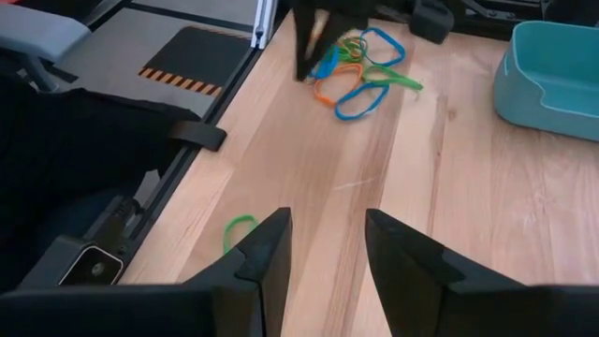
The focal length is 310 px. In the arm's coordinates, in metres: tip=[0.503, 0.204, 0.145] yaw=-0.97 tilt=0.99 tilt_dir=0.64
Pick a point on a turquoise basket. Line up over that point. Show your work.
Turquoise basket: at (554, 112)
Going straight down, the gripper lands at: (326, 308)
Error right in the image ≈ 0.221 m
Error up in the image ≈ 0.161 m
Image right, in the arm's axes = (cos(yaw), sin(yaw)) = (cos(-0.97), sin(-0.97)) = (0.565, -0.825)
Image up, in the arm's axes = (-sin(yaw), cos(yaw)) = (0.825, 0.565)
Move = error right · image right + error up · image up = 0.221 · (0.565, -0.825) + 0.161 · (0.825, 0.565) = (0.258, -0.091) m
New position = tip + move = (0.503, 0.204) + (0.258, -0.091) = (0.761, 0.113) m
Distance to move = √(0.258² + (-0.091)²) = 0.274 m
Already lined up (within 0.02 m)? 0.274 ≥ 0.02, so no
